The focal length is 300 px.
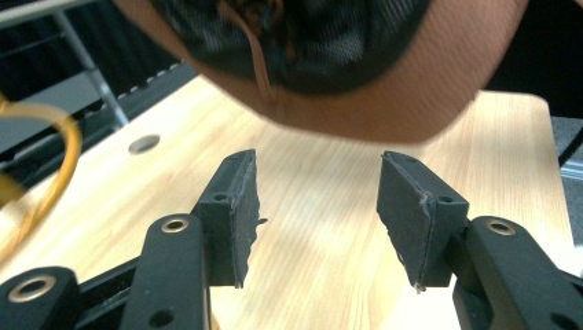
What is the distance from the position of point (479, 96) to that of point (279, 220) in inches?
13.36

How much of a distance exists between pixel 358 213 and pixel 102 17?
7.630 feet

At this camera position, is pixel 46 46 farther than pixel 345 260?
Yes

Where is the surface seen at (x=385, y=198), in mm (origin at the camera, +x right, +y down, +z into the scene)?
(32, 11, 101)

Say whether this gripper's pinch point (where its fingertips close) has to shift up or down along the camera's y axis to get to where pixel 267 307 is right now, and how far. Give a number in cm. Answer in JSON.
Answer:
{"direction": "down", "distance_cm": 10.7}

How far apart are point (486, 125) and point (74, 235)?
506mm

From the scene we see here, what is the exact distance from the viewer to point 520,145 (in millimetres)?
332

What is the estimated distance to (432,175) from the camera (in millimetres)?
86

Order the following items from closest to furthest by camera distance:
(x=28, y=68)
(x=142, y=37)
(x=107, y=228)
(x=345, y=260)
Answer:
1. (x=345, y=260)
2. (x=107, y=228)
3. (x=28, y=68)
4. (x=142, y=37)

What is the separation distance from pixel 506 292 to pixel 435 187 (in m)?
0.032

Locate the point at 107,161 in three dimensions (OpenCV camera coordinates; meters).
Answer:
(-0.274, -0.006, 0.443)

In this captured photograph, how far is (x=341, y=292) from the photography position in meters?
0.240

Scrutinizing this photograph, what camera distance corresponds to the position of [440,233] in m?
0.074

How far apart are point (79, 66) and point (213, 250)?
201.9 centimetres

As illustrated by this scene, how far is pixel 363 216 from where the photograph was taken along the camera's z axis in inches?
11.58

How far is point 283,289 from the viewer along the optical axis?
0.250 m

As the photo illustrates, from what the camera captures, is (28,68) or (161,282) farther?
(28,68)

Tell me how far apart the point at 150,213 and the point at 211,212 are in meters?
0.309

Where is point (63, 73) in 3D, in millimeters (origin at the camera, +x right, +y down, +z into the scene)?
(-1219, -492, 1584)

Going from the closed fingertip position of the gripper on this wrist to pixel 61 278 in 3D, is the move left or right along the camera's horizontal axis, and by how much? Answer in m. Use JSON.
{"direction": "left", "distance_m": 0.052}

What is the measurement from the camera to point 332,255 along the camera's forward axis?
267 millimetres

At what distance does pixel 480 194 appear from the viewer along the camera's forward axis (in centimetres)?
29.0

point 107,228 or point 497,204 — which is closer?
point 497,204

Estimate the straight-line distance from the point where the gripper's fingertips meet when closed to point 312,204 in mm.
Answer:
207

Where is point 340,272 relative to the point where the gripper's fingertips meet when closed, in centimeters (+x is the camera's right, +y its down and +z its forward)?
(3.2, 8.4, 13.9)

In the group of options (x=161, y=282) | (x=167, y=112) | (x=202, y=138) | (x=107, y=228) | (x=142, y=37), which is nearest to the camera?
(x=161, y=282)

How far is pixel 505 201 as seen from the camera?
278mm
